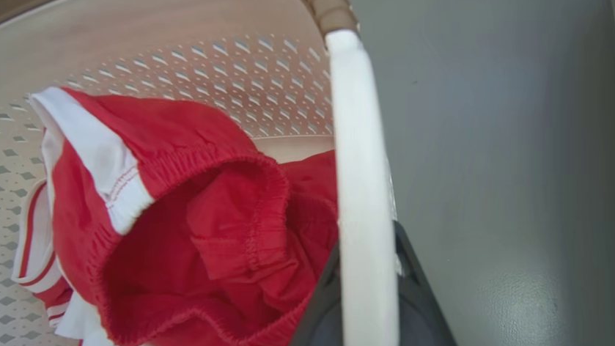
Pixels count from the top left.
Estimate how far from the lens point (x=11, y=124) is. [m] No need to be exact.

0.25 m

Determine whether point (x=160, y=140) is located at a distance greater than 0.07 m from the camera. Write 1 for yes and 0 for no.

1

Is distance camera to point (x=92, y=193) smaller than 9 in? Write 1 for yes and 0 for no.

1

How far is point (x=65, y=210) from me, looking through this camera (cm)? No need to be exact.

18 cm

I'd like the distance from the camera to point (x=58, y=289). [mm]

264 mm

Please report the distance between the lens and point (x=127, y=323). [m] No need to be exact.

0.17 m

